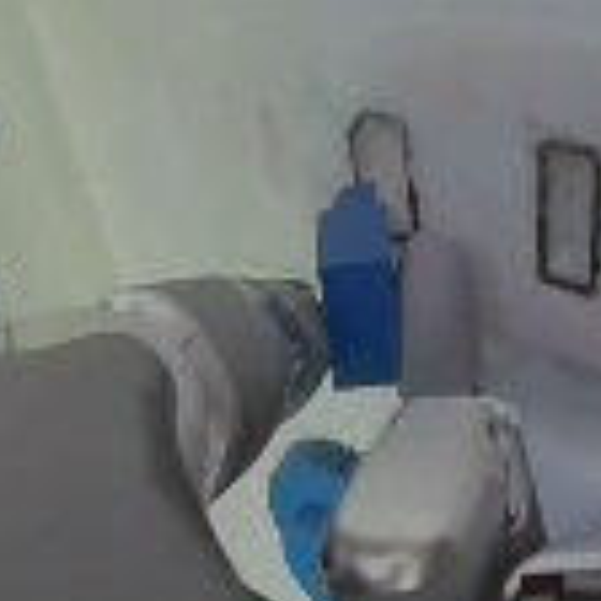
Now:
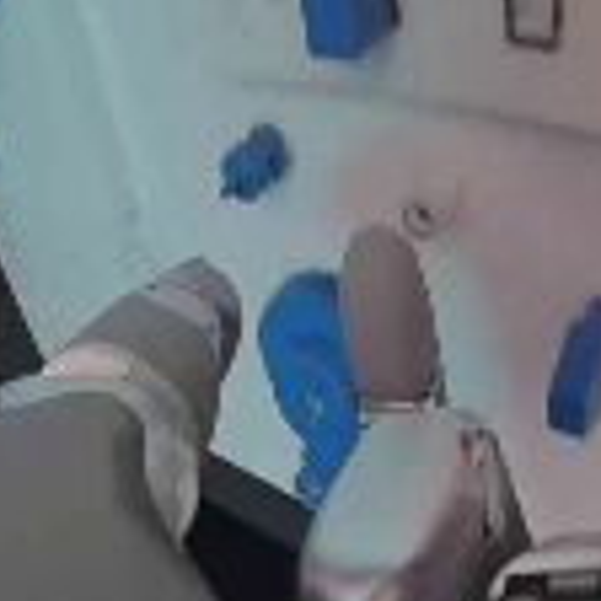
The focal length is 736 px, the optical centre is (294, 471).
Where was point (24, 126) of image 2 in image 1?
[21, 262]
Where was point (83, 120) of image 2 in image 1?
[81, 270]
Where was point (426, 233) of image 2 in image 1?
hidden
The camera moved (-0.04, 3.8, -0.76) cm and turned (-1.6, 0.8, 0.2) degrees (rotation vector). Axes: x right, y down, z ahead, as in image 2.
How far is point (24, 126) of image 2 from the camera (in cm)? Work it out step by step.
In image 1: (21, 262)
Lens distortion: too large to triangulate
Estimated depth: about 25.8 cm
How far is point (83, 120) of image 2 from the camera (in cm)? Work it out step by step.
In image 1: (81, 270)
Lens distortion: too large to triangulate
Estimated depth: about 23.7 cm
